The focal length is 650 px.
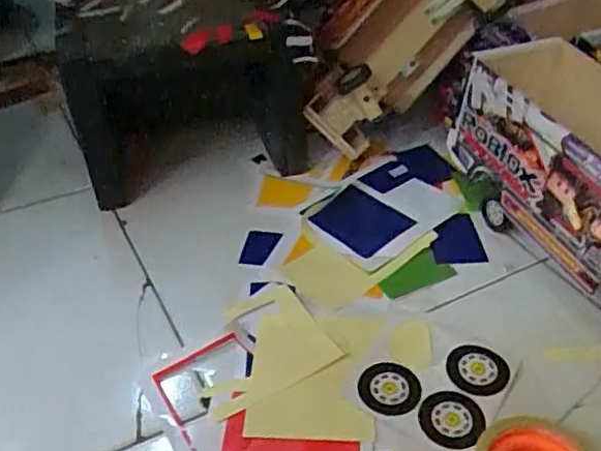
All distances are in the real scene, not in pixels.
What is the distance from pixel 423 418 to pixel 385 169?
1.267 feet

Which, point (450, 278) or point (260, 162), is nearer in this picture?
point (450, 278)

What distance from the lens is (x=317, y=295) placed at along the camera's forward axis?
2.277ft

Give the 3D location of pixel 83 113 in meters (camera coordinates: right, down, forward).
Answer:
(-0.330, -0.171, 0.982)

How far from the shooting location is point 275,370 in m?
0.618

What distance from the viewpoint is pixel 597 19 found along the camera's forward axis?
885 mm

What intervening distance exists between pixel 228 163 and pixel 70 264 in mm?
274

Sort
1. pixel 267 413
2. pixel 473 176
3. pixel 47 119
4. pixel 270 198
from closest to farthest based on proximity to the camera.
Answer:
pixel 267 413, pixel 473 176, pixel 270 198, pixel 47 119

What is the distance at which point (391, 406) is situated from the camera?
0.589 meters

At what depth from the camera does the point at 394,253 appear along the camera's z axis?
0.743 metres

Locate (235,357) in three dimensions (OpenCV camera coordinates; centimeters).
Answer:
(-6.3, 12.8, 62.8)

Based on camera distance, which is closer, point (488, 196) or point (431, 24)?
point (488, 196)

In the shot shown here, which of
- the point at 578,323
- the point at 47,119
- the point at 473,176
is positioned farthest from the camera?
the point at 47,119

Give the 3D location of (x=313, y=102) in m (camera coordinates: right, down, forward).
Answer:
(0.017, -0.156, 0.823)

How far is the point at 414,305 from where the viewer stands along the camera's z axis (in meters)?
0.679

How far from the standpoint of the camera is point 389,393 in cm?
59.9

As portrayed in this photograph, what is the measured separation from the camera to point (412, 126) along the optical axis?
0.898 m

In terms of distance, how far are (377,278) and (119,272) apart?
0.284m

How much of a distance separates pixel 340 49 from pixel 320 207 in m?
0.215

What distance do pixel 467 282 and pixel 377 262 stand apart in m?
0.101

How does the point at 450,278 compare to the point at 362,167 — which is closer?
the point at 450,278

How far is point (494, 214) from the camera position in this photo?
0.771m

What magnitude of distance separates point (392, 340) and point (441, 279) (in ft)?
0.376
